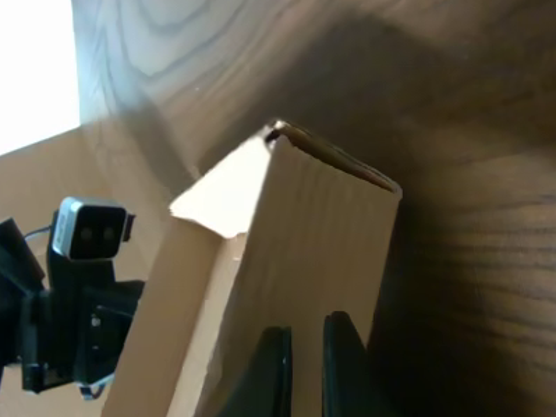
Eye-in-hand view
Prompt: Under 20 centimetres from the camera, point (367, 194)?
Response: Yes

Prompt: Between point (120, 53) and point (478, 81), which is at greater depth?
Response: Point (120, 53)

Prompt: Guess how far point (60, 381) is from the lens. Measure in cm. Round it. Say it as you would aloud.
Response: Thirty-one centimetres

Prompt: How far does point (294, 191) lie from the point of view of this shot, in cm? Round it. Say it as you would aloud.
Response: Eleven centimetres

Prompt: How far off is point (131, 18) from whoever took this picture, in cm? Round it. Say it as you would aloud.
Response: Twenty-seven centimetres

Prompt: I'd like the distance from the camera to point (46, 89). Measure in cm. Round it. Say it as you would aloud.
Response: Sixty-six centimetres

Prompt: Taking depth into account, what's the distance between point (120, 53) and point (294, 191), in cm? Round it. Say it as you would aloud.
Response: Twenty-nine centimetres

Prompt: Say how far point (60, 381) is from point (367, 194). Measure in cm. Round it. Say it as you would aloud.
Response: Twenty-eight centimetres

